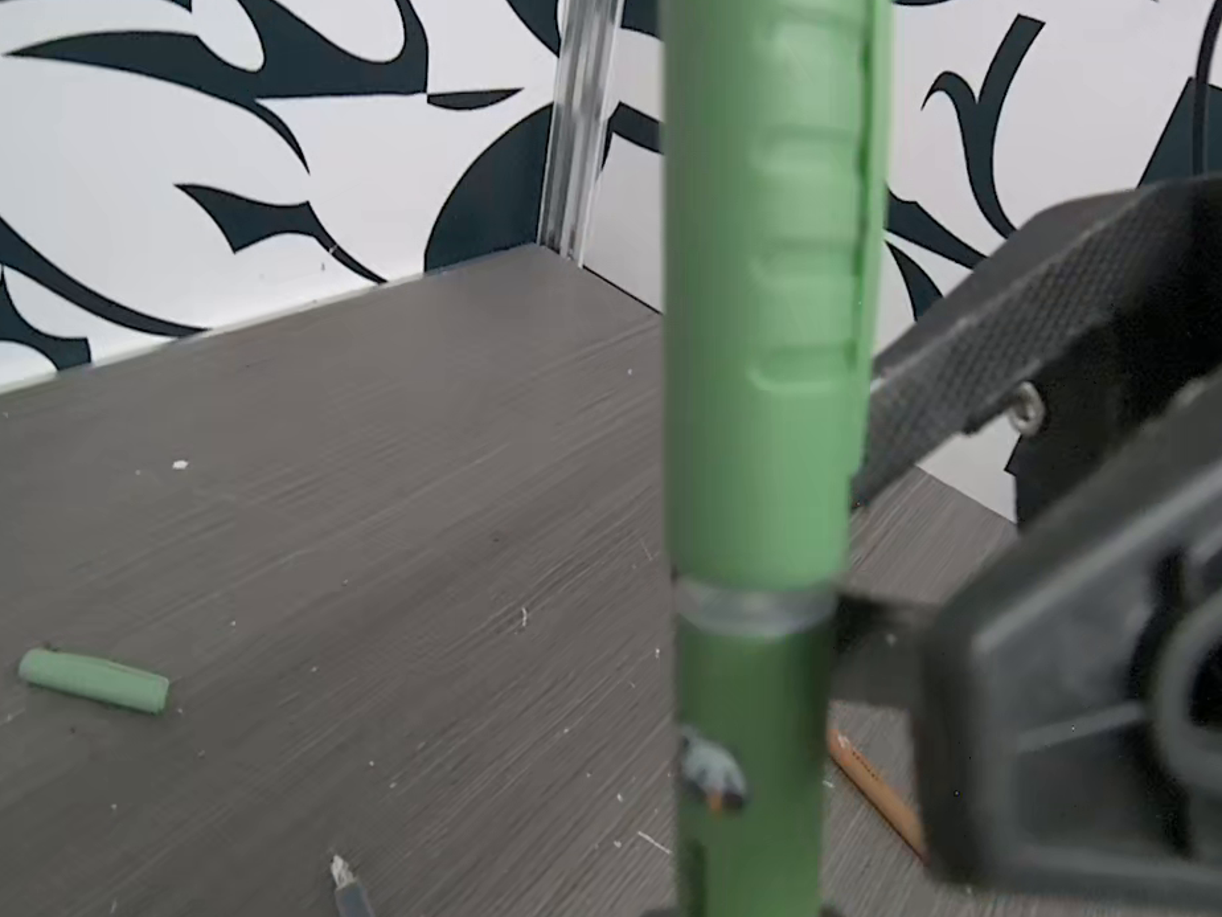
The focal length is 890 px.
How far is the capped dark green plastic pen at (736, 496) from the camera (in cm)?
5.8
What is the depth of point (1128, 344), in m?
0.108
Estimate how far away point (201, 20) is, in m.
0.541
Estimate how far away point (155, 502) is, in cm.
46.9
